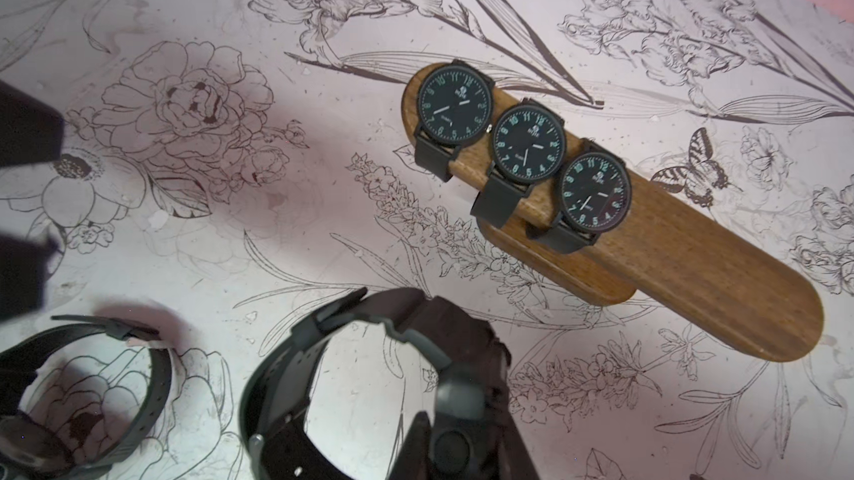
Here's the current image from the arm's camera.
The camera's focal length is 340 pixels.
Does the black sport watch located at (454,100) fit in 6.6 centimetres of space side to side? Yes.
